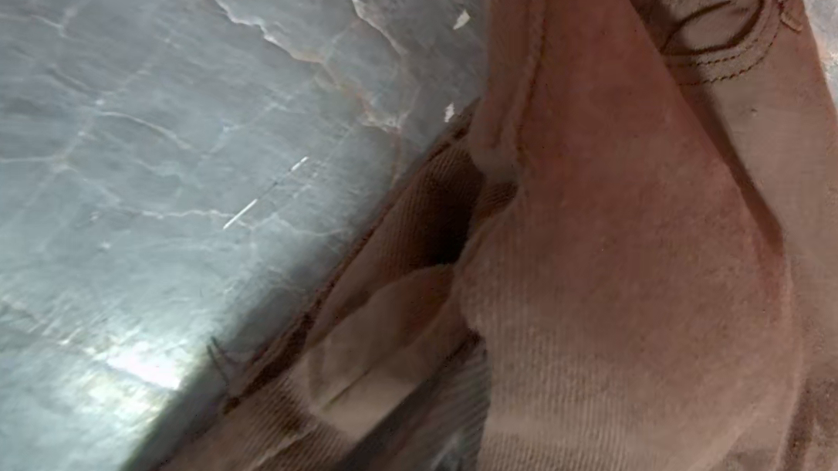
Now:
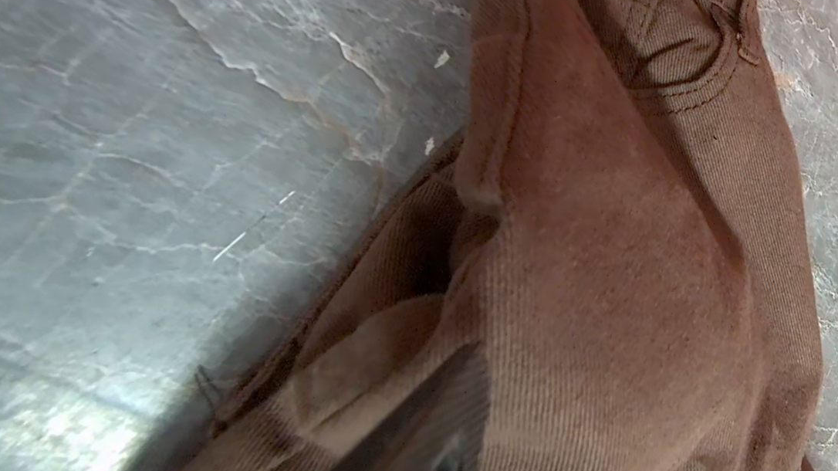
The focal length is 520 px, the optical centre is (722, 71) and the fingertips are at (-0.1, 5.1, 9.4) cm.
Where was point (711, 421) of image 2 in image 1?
[749, 417]
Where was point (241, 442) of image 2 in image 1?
[251, 419]
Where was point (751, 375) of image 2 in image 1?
[791, 367]
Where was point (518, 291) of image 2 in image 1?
[537, 269]
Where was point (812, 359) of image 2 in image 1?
out of view
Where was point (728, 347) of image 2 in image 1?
[769, 337]
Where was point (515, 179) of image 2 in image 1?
[536, 141]
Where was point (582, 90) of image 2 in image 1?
[612, 46]
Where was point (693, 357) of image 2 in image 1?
[731, 347]
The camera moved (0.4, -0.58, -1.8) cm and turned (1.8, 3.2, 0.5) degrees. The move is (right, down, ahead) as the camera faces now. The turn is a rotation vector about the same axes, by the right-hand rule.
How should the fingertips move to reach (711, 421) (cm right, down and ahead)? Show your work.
Same point in image 1: (749, 417)
Lens distortion: small, but non-square pixels can throw off triangulation
Depth ≈ 16.8 cm
Right of the camera ≈ -0.4 cm
Down from the camera ≈ 10.6 cm
From the fingertips = (right, down, depth) − fingertips = (-0.4, 10.6, 16.8) − (-0.1, 5.1, 9.4) = (-0.3, 5.5, 7.4) cm
Would closing now pinch that exact spot? no
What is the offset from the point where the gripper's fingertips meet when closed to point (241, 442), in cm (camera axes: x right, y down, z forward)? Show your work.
Same point in image 1: (251, 419)
Lens distortion: small
Without the rotation = (251, 419) rotated by (-1.8, -3.2, -0.5) degrees = (187, 468)
Parallax in x = 187 − 241 = -54 px
Pixels from centre = 187 − 722 = -535 px
Depth = (focal length × move right − pixels from centre × move ahead) / parallax = (520 × 0.4 − (-535) × (-1.8)) / (-54) = (208 − 963) / (-54) = -755 / (-54) = 14.0 cm
Right of the camera ≈ -13.0 cm
Down from the camera ≈ 9.4 cm
From the fingertips = (right, down, depth) − fingertips = (-13.0, 9.4, 14.0) − (-0.1, 5.1, 9.4) = (-12.9, 4.3, 4.6) cm
Would closing now pinch that exact spot? no
